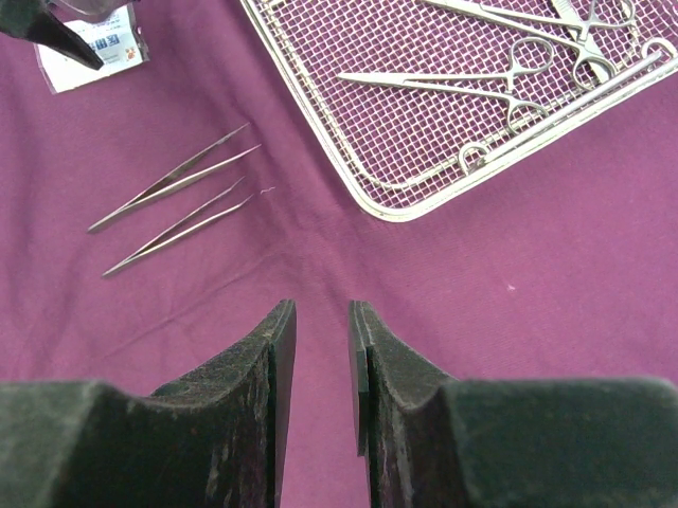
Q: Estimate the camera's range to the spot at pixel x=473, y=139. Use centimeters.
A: Depth: 28.0 cm.
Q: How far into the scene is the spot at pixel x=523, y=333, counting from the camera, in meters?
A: 0.275 m, roughly.
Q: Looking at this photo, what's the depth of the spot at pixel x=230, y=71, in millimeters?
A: Estimated at 284 mm.
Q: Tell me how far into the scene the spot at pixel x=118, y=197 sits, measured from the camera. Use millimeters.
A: The camera is 284 mm from the spot at pixel x=118, y=197.
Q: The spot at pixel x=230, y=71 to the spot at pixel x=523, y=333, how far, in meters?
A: Roughly 0.265 m in a straight line.
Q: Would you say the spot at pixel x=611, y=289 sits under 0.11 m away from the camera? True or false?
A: false
